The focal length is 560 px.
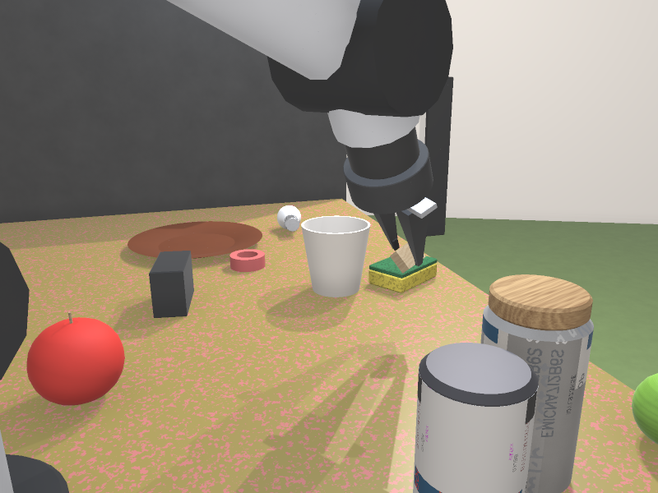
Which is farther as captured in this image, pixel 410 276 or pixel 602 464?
pixel 410 276

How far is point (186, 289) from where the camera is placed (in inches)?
26.76

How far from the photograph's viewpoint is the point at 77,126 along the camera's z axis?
1102mm

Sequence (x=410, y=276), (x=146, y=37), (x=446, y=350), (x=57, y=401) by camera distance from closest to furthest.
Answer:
(x=446, y=350), (x=57, y=401), (x=410, y=276), (x=146, y=37)

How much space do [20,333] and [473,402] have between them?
9.10 inches

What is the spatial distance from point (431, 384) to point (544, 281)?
5.24 inches

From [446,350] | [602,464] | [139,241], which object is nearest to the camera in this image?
[446,350]

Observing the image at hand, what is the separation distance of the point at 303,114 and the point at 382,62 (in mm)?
848

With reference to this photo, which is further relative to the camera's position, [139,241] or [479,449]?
[139,241]

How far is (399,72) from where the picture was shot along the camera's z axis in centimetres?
41.4

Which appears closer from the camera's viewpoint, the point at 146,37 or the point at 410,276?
the point at 410,276

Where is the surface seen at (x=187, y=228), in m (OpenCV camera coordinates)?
(-0.259, -0.032, 1.024)

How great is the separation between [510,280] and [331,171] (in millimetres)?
924

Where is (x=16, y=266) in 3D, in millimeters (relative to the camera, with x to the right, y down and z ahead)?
(-150, 10, 268)

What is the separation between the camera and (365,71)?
401 mm

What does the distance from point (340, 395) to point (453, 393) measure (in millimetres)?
230

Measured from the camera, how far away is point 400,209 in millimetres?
523

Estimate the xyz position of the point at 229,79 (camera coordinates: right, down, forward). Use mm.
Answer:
(-206, -349, 1161)

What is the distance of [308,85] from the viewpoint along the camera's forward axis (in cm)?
44.9

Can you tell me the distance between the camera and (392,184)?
0.503m

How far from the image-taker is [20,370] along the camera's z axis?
558 millimetres

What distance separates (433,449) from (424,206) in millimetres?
261

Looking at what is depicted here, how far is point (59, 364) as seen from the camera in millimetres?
461
